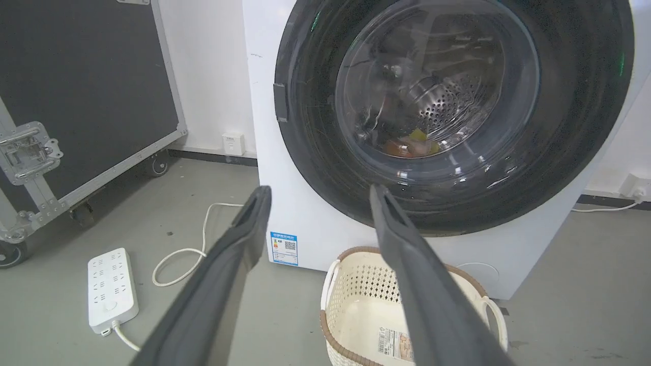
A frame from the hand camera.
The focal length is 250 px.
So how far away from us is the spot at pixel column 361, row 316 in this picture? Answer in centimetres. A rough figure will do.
approx. 58 centimetres
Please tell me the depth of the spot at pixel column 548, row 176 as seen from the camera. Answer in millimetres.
approx. 378 millimetres
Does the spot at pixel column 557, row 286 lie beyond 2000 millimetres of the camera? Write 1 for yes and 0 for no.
0
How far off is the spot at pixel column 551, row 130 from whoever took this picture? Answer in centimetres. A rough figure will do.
approx. 36 centimetres
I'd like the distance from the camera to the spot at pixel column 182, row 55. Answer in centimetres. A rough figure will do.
approx. 101 centimetres
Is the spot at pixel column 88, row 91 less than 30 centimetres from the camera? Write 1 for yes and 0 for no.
0
